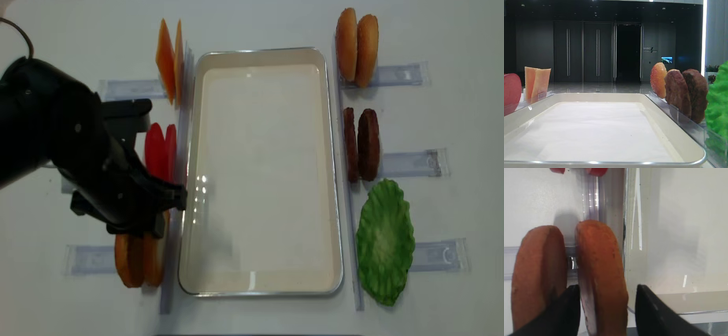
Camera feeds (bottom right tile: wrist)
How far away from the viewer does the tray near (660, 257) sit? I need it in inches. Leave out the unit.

7.8

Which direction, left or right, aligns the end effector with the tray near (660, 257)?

right

